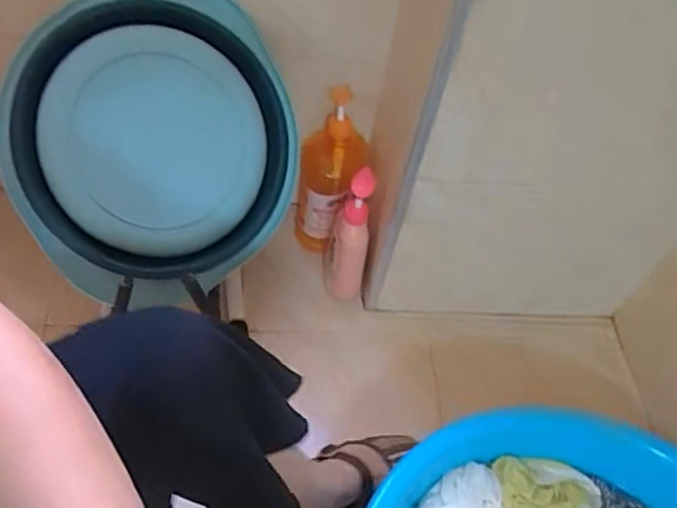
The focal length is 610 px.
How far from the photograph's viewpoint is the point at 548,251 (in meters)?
0.890

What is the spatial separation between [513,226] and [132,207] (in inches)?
19.91

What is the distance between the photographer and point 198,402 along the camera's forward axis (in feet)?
1.349

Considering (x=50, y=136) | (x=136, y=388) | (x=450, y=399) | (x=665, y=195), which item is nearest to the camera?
(x=136, y=388)

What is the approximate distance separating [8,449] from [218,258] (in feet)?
1.879

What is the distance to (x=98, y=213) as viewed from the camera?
0.754m

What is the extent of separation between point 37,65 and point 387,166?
0.489 m

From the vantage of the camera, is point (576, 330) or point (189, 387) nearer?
point (189, 387)

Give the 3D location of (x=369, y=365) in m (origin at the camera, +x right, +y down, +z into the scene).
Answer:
(0.046, 0.175, 0.943)

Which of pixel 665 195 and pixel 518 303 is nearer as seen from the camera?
pixel 665 195

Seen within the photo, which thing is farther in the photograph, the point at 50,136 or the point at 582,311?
the point at 582,311

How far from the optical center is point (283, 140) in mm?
837

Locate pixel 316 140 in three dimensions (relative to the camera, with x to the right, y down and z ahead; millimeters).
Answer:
(-37, -173, 980)

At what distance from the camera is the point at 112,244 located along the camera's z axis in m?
0.769

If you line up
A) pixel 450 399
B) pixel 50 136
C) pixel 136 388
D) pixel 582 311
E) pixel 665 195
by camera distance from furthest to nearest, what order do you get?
1. pixel 582 311
2. pixel 450 399
3. pixel 665 195
4. pixel 50 136
5. pixel 136 388

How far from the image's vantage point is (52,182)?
738 millimetres

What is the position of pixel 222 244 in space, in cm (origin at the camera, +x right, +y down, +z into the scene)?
(-15.7, -1.1, 81.8)

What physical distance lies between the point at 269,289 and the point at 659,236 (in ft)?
1.885

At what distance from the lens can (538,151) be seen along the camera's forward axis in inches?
30.35

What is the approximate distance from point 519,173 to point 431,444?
0.347 m

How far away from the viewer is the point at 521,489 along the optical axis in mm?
731

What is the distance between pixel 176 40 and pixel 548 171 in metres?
0.484

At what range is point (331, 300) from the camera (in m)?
0.995
